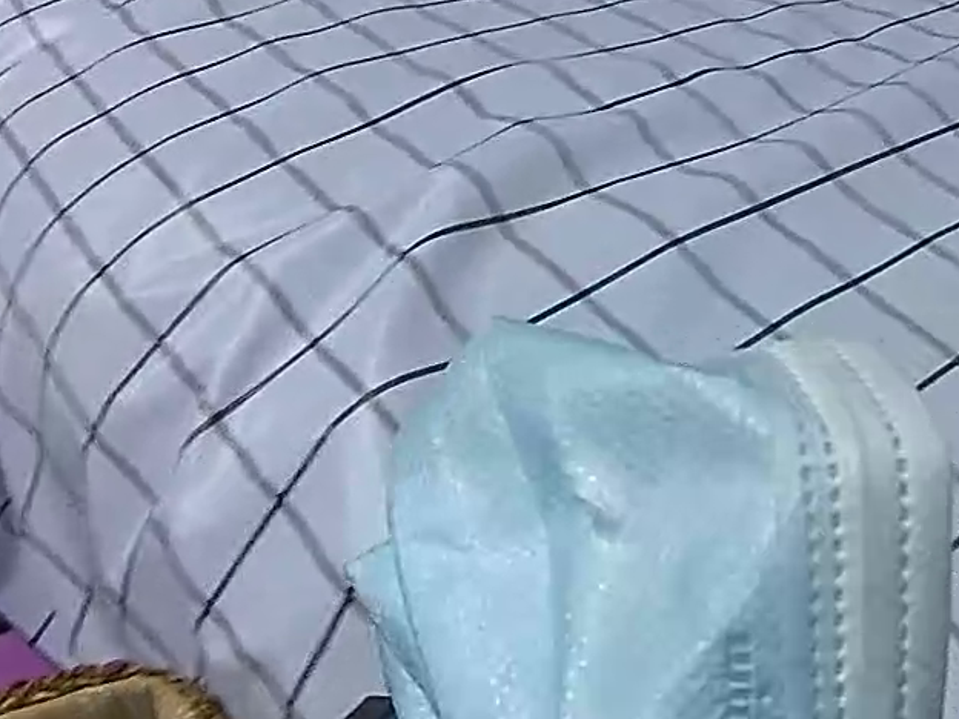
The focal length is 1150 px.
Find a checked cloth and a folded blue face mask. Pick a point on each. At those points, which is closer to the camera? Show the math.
Checked cloth: at (640, 69), depth ≈ 40.1 cm
Folded blue face mask: at (686, 638), depth ≈ 10.9 cm
Compare the depths: 10.9 < 40.1
Closer to the camera: folded blue face mask
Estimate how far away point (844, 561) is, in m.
0.110
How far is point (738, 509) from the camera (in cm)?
11.0
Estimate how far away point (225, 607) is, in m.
0.271
